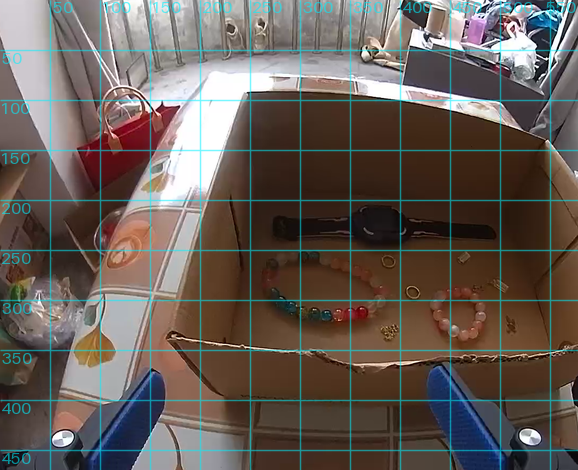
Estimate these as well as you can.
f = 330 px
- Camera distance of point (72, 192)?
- about 84.0cm
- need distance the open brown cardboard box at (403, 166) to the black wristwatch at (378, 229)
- about 7.1cm
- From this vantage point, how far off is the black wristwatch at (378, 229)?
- about 28.5cm
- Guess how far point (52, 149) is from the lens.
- about 72.8cm
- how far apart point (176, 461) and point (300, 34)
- about 224.6cm
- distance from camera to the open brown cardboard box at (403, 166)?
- about 30.0cm
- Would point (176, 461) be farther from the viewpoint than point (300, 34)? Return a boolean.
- false
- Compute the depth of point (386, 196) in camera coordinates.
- about 32.9cm
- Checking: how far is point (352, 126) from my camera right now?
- about 27.5cm
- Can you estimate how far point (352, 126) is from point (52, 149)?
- about 86.5cm
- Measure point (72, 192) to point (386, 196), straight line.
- about 92.2cm
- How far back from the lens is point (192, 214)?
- about 31.9cm
